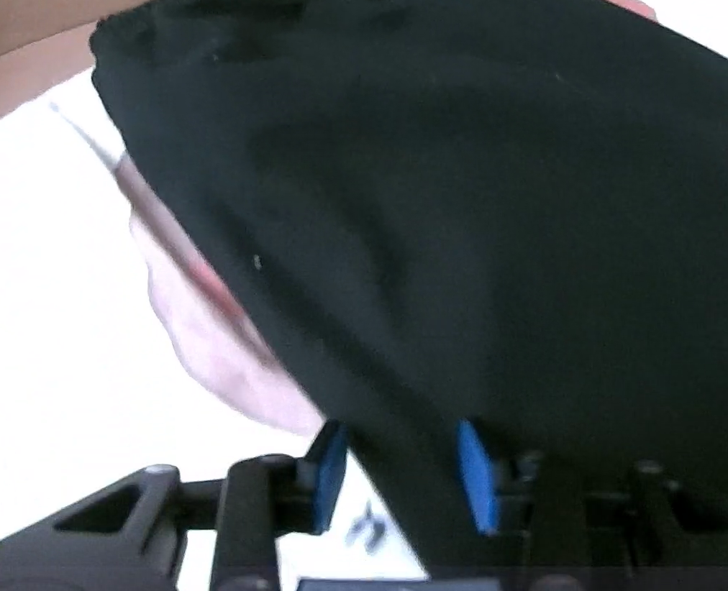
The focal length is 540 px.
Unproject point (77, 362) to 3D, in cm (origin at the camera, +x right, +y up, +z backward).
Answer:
(-14.7, -3.3, -24.2)

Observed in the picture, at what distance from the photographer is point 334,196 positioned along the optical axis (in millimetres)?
218

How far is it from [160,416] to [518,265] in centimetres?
16.7

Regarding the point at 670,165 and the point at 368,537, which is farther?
the point at 670,165

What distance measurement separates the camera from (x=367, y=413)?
0.606ft

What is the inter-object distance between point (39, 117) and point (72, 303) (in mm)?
172

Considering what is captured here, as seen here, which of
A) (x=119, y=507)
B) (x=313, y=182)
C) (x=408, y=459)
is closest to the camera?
(x=119, y=507)

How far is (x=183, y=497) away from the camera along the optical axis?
91 mm

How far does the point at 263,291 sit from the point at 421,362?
2.67 inches

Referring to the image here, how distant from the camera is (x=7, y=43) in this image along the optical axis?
397 millimetres

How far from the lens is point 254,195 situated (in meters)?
0.223

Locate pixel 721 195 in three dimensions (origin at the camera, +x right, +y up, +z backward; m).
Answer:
(0.172, 0.050, -0.212)

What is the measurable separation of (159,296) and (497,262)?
0.158 m

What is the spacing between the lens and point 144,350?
0.781ft

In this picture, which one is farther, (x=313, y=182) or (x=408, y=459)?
(x=313, y=182)

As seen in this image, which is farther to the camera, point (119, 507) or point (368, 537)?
point (368, 537)

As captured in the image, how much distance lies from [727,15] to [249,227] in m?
0.386

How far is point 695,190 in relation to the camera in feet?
0.705

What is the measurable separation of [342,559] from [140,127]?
22.3cm

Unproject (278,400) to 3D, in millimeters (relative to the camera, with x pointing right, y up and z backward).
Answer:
(-36, -43, -214)

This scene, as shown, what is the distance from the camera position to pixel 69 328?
0.252 metres

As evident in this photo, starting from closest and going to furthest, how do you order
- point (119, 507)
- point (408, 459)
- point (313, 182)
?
point (119, 507) → point (408, 459) → point (313, 182)

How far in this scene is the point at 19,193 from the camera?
29.8cm
